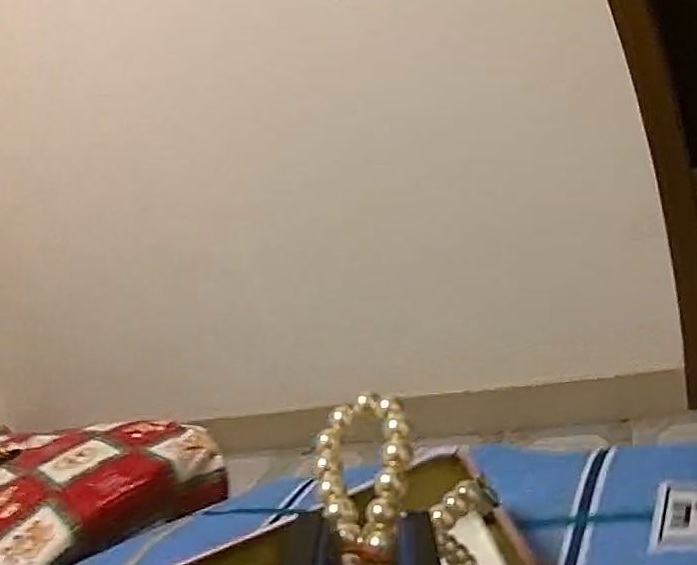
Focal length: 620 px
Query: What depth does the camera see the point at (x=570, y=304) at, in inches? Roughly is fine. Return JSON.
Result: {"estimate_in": 47}
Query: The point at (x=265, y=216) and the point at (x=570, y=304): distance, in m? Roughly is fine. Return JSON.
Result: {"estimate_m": 0.68}
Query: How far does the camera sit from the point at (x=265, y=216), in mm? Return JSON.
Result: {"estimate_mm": 1369}
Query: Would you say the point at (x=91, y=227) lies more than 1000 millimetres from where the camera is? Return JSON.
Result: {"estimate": true}
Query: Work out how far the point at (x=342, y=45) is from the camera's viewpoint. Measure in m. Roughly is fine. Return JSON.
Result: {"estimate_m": 1.15}
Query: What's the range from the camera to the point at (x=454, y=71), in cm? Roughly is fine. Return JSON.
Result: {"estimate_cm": 110}
